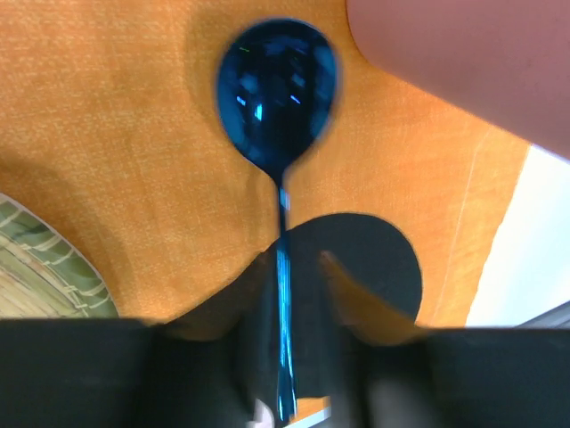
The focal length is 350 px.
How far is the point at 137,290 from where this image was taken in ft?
0.500

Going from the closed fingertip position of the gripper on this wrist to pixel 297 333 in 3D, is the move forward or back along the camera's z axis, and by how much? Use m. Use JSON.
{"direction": "forward", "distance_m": 0.065}

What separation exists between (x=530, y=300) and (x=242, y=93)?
36.4 centimetres

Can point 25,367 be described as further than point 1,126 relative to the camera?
No

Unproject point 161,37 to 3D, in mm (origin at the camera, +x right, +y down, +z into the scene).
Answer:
(-42, -58, 112)

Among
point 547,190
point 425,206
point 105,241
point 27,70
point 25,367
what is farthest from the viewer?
point 547,190

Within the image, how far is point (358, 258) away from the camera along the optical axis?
0.666 ft

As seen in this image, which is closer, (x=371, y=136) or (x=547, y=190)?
(x=371, y=136)

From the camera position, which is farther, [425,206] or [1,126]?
[425,206]

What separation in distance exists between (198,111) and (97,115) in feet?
0.110

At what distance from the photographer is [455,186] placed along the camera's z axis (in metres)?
0.208

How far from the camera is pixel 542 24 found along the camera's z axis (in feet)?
0.220

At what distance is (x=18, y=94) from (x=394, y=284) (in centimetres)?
21.4

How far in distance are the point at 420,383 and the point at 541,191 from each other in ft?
0.910

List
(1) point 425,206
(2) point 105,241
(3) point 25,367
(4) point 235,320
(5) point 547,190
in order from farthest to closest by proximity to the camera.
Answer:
(5) point 547,190
(1) point 425,206
(2) point 105,241
(4) point 235,320
(3) point 25,367

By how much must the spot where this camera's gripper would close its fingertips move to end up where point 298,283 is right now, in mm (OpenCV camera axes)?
(4, 19, 44)

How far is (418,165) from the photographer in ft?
0.612

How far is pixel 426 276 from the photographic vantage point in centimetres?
24.1

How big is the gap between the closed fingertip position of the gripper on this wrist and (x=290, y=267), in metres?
0.038

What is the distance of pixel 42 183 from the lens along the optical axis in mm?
117

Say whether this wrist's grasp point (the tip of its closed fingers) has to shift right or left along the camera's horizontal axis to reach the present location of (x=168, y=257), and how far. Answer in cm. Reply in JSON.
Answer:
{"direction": "left", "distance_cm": 5.4}

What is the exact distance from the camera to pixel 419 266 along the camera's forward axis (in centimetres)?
23.2

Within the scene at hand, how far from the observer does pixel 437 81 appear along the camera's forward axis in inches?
4.06

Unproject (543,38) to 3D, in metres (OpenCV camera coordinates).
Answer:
(0.050, -0.035, 0.068)

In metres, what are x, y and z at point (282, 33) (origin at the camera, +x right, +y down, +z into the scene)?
(-0.002, -0.060, 0.114)

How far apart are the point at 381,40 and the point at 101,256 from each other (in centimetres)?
13.3

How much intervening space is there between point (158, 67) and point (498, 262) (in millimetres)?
281
